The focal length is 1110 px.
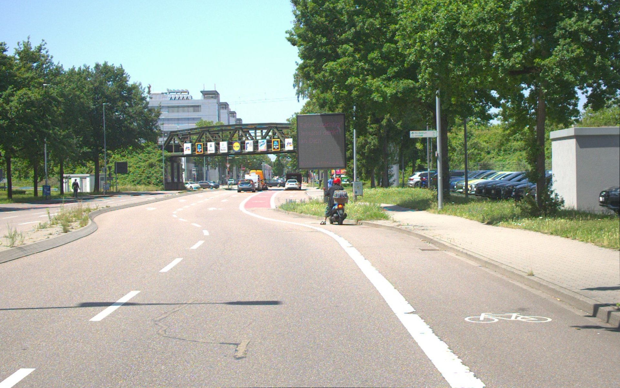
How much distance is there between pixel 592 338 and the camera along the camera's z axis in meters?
10.4

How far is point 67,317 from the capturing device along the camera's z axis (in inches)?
475

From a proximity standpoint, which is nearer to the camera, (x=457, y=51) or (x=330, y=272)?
(x=330, y=272)

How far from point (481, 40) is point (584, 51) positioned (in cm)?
471

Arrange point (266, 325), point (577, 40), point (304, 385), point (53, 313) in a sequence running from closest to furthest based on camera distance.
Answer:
point (304, 385), point (266, 325), point (53, 313), point (577, 40)

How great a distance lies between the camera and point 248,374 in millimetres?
8569

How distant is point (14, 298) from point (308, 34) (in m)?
35.5

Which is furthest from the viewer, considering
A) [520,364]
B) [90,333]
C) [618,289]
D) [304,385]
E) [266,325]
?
[618,289]

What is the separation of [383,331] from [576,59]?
17.9m

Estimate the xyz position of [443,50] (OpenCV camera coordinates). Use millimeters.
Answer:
(3573, -3658, 29178)

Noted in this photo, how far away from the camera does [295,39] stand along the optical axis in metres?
50.4

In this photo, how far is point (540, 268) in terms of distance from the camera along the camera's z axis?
16.8 meters

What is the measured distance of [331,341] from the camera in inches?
409

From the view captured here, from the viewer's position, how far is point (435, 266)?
18.8 meters

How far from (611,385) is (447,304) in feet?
16.9

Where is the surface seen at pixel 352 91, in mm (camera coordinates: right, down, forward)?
(1905, -4171, 47225)

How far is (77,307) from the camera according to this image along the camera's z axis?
13068 mm

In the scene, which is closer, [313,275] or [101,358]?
[101,358]

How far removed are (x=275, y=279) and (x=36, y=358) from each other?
297 inches

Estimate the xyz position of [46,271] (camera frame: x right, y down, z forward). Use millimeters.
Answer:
(-4269, 1321, 18052)

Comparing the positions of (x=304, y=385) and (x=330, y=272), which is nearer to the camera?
(x=304, y=385)

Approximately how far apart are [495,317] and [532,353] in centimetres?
236

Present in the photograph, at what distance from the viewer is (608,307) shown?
11956 millimetres
